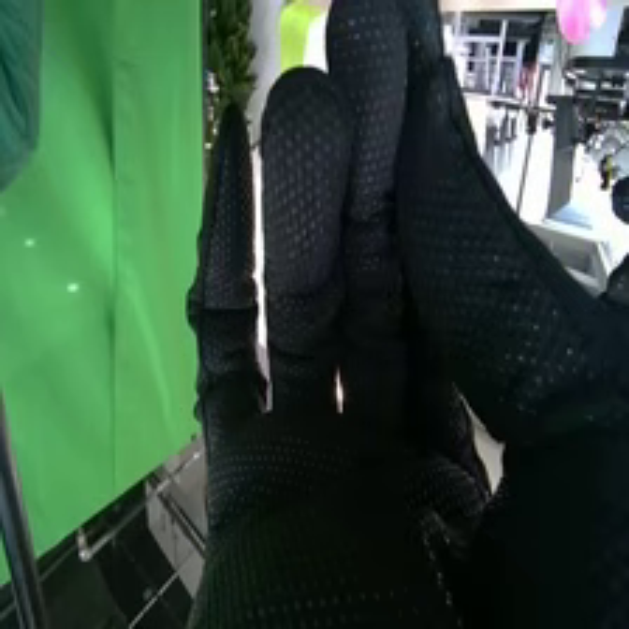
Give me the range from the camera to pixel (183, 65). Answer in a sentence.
From where the picture was taken, pixel (183, 65) is about 1199 mm away.

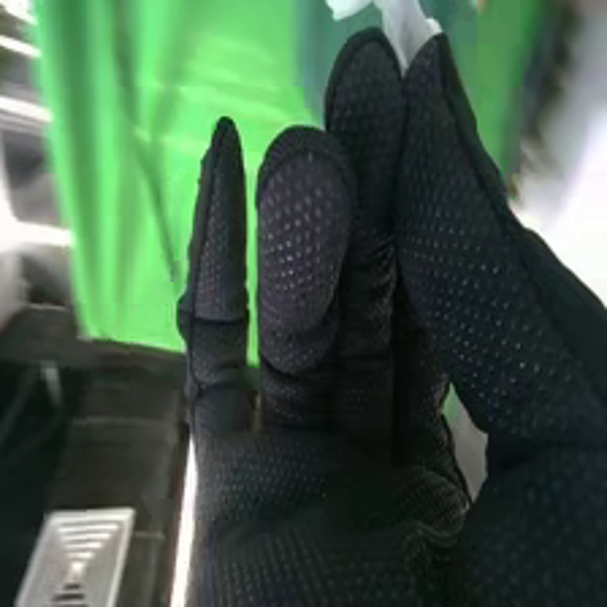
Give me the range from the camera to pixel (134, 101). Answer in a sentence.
From where the picture was taken, pixel (134, 101) is about 1118 mm away.

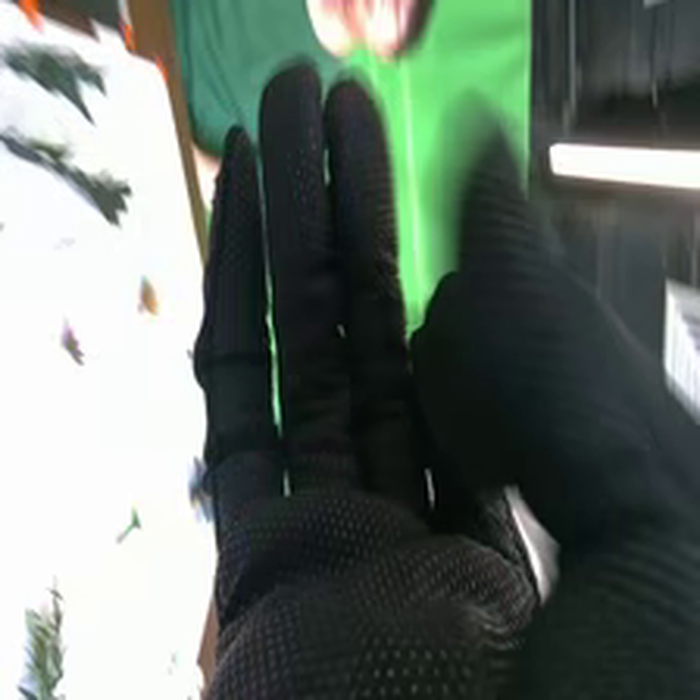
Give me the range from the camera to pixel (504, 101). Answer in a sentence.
From where the picture was taken, pixel (504, 101) is about 1466 mm away.

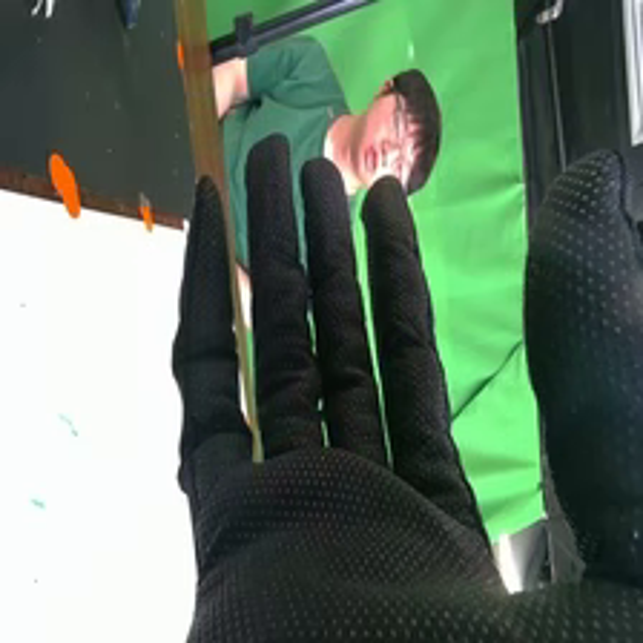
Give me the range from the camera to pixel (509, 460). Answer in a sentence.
From where the picture was taken, pixel (509, 460) is about 1490 mm away.

